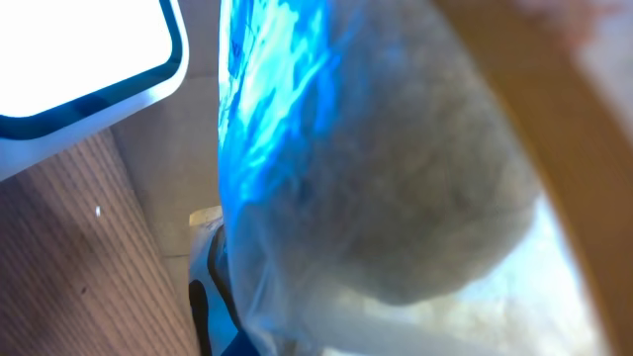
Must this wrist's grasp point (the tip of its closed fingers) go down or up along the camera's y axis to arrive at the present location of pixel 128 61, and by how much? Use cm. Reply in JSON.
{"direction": "up", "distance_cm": 7.7}

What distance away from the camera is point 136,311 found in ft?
0.734

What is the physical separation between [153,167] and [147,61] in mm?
138

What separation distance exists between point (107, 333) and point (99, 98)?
0.161 metres

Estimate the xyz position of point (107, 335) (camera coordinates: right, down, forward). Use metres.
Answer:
(-0.127, 0.098, 0.196)

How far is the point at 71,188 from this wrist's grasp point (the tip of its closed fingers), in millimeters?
164

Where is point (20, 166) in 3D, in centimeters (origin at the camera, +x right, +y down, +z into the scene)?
(-8.4, -0.3, 9.1)

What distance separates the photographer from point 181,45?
0.460 feet

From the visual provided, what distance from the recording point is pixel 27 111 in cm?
9.0

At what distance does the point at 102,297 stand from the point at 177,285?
0.084 m

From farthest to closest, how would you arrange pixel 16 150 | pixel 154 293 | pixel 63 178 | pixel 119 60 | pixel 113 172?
pixel 154 293 → pixel 113 172 → pixel 63 178 → pixel 119 60 → pixel 16 150

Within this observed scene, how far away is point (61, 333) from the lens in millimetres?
167

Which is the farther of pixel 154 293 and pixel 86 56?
pixel 154 293

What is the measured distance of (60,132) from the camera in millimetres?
99

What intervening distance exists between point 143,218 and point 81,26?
0.554 ft

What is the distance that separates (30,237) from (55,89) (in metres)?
0.100

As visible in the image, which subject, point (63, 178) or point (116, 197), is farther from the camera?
point (116, 197)

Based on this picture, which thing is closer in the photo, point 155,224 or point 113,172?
point 113,172

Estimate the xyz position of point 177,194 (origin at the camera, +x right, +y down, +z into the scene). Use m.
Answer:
(-0.108, 0.014, 0.253)

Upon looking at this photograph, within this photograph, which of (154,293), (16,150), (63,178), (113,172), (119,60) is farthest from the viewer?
(154,293)

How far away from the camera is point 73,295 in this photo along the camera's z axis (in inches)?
6.90

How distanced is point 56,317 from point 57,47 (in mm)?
143

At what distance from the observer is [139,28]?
0.393ft

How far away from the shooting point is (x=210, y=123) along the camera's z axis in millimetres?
226

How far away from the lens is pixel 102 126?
0.112 metres

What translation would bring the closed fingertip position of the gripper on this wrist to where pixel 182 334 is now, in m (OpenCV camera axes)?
(-0.114, 0.103, 0.183)
